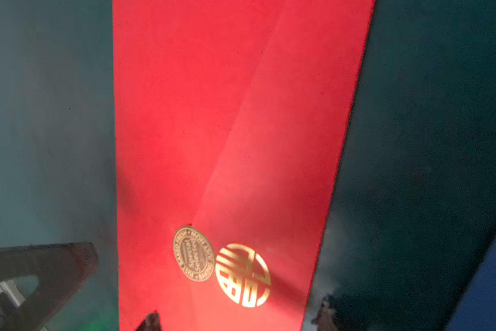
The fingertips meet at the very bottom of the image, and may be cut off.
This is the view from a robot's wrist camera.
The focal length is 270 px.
The off-center distance of the gold sticker seen at (242, 275) from the gripper centerline is 3 millimetres to the right.
The horizontal offset in the image from the tool tip to the red card is 2 millimetres to the right.
The approach depth from the fingertips to the gold sticker seen at (242, 275) is about 19 millimetres.
Aligning the fingers with the red card, as seen in the wrist camera, takes a vertical move of 91 millimetres up.
